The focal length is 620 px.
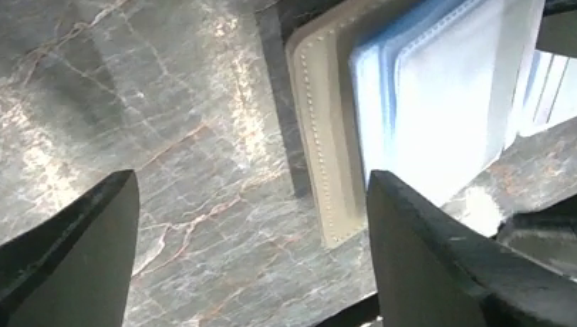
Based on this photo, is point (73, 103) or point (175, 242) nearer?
point (73, 103)

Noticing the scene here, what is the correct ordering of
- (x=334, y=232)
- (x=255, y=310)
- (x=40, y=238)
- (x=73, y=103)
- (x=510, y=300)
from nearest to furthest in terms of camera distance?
(x=510, y=300), (x=40, y=238), (x=73, y=103), (x=334, y=232), (x=255, y=310)

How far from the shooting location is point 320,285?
280mm

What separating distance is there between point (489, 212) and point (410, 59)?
0.178 m

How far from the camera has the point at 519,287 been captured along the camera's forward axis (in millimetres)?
84

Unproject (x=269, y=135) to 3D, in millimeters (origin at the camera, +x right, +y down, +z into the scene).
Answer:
(-6, -8, 180)

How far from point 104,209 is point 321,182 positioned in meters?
0.089

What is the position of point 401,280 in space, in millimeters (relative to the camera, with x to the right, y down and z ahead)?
(21, 22, 121)

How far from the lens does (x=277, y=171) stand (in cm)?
19.6

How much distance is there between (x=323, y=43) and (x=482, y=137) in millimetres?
74

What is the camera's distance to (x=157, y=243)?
0.647ft

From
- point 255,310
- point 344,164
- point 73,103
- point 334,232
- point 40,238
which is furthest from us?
point 255,310

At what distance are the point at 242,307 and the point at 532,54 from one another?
151mm

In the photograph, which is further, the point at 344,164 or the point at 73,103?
the point at 344,164

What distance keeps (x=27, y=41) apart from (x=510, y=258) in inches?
3.85

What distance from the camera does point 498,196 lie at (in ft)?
0.972

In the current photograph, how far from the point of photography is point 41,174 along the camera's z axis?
15.1cm

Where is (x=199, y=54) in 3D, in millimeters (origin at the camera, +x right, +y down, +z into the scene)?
(-21, -26, 144)

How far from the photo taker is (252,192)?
199 millimetres

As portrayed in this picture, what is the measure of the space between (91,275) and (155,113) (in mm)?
54

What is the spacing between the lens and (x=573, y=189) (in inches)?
13.28

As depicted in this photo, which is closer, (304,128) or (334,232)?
(304,128)

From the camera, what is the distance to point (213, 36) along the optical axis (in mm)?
142
